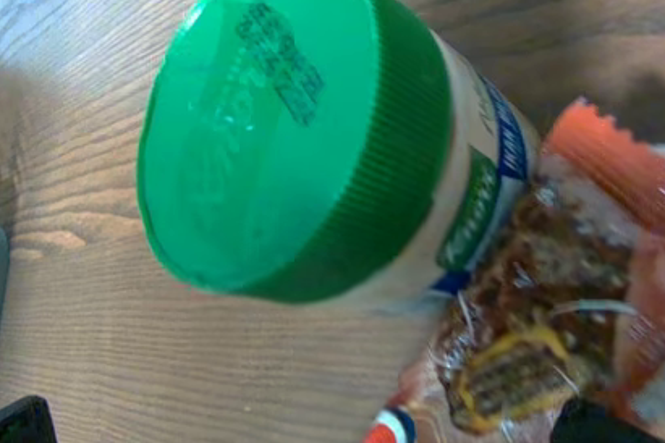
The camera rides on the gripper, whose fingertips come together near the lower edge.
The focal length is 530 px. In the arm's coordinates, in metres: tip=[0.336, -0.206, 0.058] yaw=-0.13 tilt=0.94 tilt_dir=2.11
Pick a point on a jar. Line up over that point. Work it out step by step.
Jar: at (311, 130)
Spot straight below the gripper: (395, 415)
Offset right in the image ≈ 0.016 m (measured parallel to the ground, though from here the point appears left of the landing spot)
Offset up in the image ≈ 0.048 m
Image right, in the arm's axes = (cos(yaw), sin(yaw)) = (cos(-0.13), sin(-0.13)) = (0.992, -0.130)
Image up, in the arm's axes = (-sin(yaw), cos(yaw)) = (0.130, 0.992)
Move = offset right × image right + offset up × image up = 0.016 × (0.992, -0.130) + 0.048 × (0.130, 0.992) = (0.022, 0.046) m
Target = tip + move = (0.336, -0.206) + (0.022, 0.046) = (0.358, -0.160) m
Distance to move = √(0.022² + 0.046²) = 0.051 m
Lined up before the move (within 0.02 m)? 0.051 ≥ 0.02, so no
